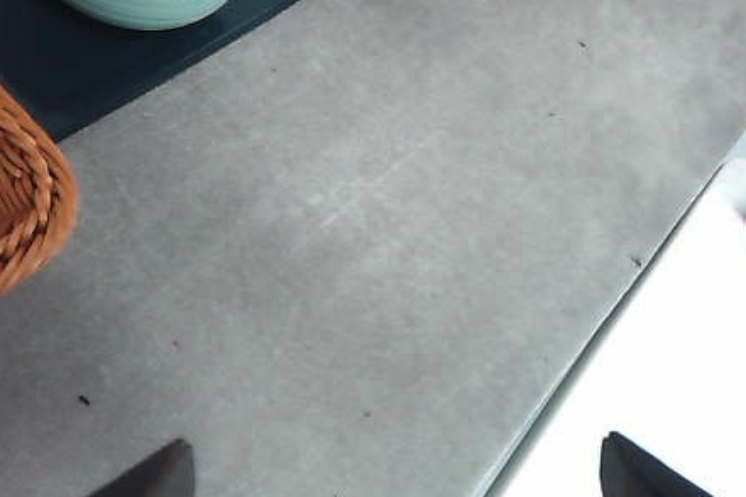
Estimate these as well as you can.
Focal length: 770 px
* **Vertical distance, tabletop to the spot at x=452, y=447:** 0 millimetres
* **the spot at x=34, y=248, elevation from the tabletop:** 63 millimetres
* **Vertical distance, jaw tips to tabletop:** 218 millimetres
